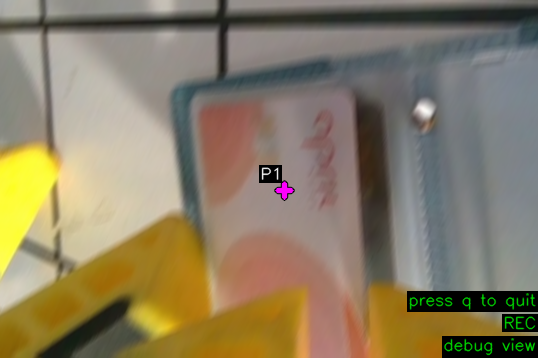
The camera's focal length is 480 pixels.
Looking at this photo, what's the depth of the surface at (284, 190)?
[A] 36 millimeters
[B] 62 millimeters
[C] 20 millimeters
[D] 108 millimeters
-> [D] 108 millimeters
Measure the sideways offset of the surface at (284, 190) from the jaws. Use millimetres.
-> 12 millimeters to the left
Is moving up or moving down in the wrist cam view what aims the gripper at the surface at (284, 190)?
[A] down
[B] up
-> [B] up
